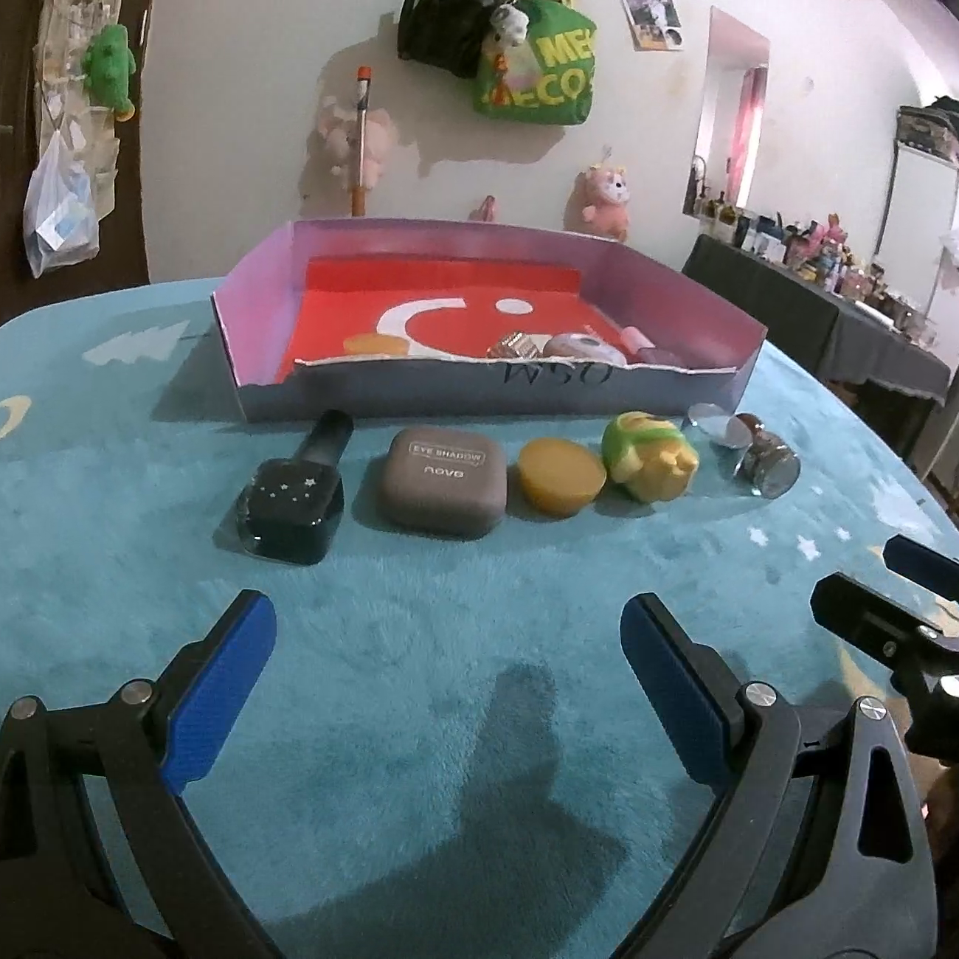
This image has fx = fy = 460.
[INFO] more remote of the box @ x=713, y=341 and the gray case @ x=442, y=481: box
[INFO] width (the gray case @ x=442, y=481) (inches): 1.8
